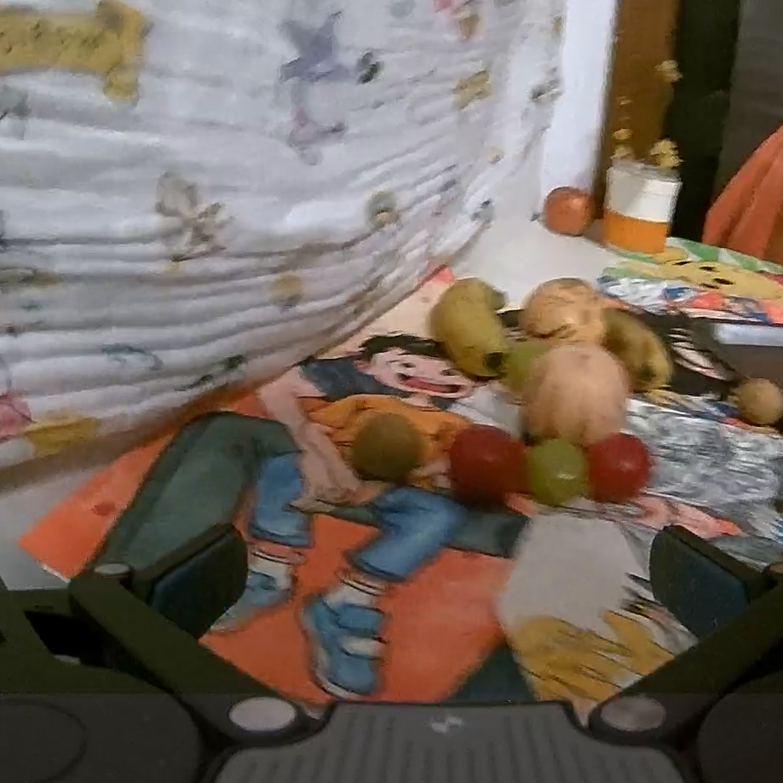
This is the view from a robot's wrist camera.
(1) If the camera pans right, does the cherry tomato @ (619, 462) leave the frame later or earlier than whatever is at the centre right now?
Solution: later
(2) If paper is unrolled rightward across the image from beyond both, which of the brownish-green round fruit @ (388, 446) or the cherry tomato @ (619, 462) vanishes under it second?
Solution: the cherry tomato
